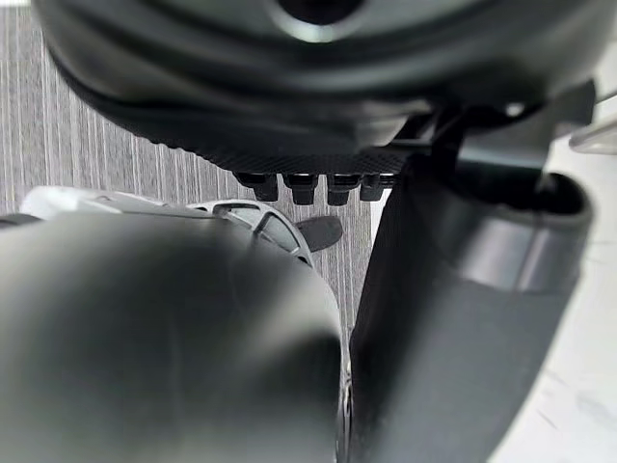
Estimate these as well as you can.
**depth from camera for the spot at 523,91
A rough figure will do.**
2 inches.

**Depth estimate for the spot at 165,229, please.
A. 5 inches B. 3 inches**
A

**Quick one: the spot at 38,344 nearer the lens than the spot at 183,169?
A. No B. Yes**
B

**i need the depth for the spot at 569,404
A. 7 inches B. 15 inches**
A

**Estimate the true distance between the spot at 569,404 and the spot at 595,241.
A. 7 inches B. 4 inches**
B

